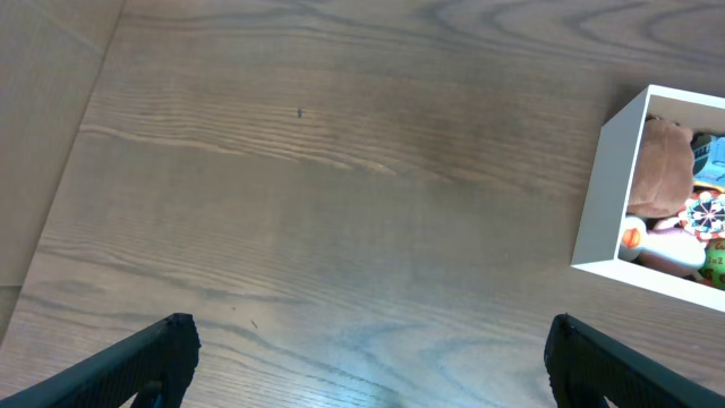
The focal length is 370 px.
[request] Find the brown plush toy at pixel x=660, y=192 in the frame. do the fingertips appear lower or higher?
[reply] lower
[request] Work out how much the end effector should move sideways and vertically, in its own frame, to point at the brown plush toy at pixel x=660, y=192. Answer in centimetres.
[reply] right 30 centimetres and down 8 centimetres
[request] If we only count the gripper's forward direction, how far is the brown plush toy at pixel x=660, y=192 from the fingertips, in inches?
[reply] approx. 11 inches
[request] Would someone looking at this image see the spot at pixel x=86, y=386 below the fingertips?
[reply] yes
